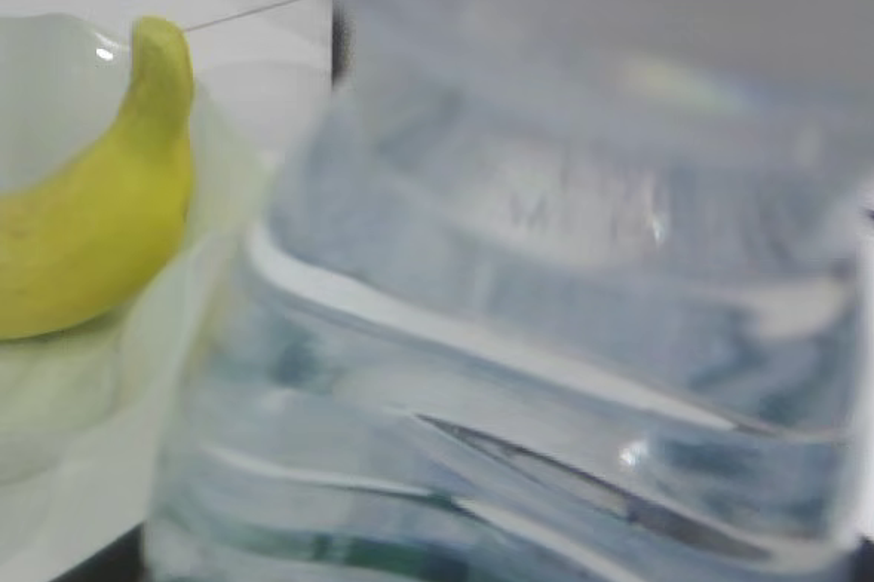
Forward gap along the approach axis between gripper tips and the yellow banana? In cm, please. Digits only. 8.3
What's the image-vertical offset of the yellow banana from the gripper's line in the wrist camera? In cm, please. 2.2 up
The yellow banana on the left side of the tool? yes
